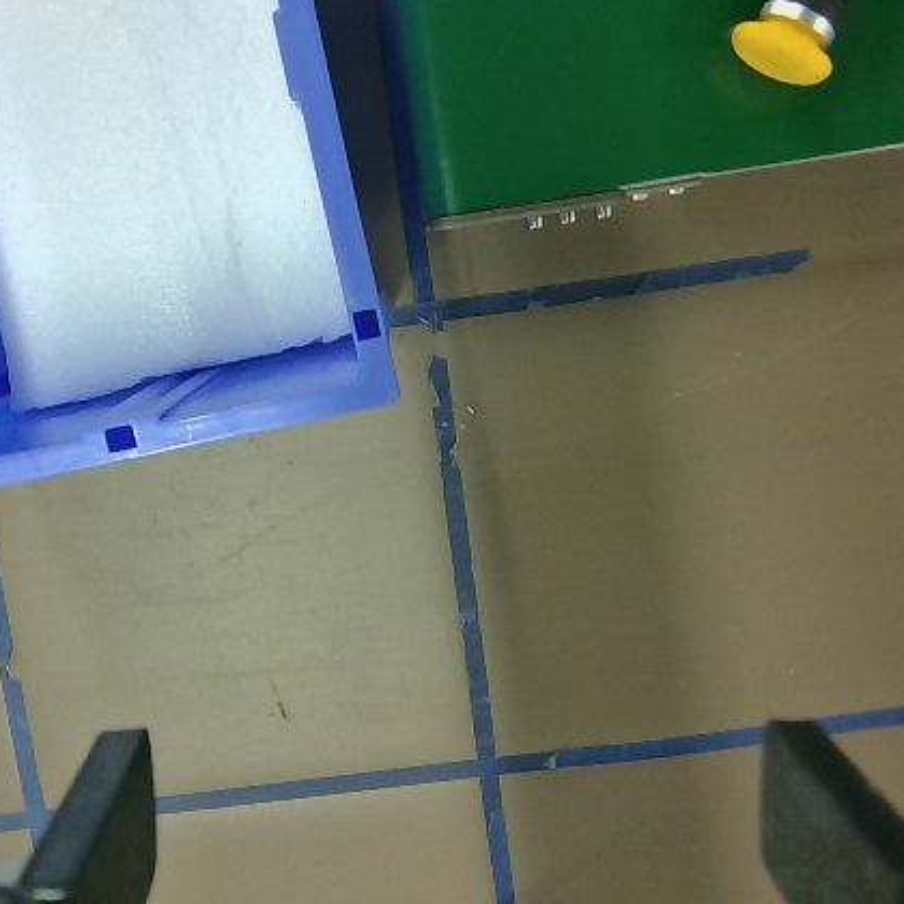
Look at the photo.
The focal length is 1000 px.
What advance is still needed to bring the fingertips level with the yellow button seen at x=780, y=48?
23.6 cm
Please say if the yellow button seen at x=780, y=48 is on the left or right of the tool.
right
